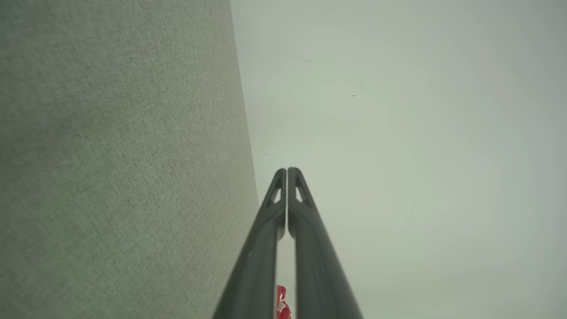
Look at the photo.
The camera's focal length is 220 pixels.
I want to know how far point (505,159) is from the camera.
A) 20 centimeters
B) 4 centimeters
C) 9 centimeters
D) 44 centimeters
D
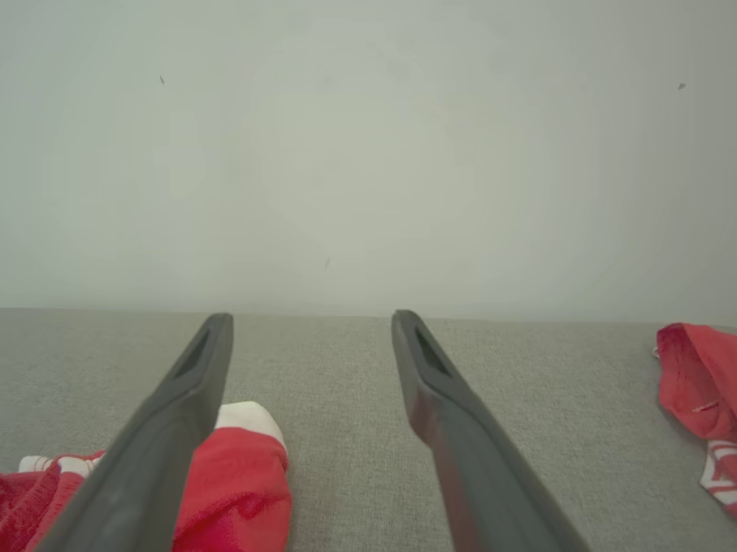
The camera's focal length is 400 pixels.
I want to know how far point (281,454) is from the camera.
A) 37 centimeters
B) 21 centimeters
B
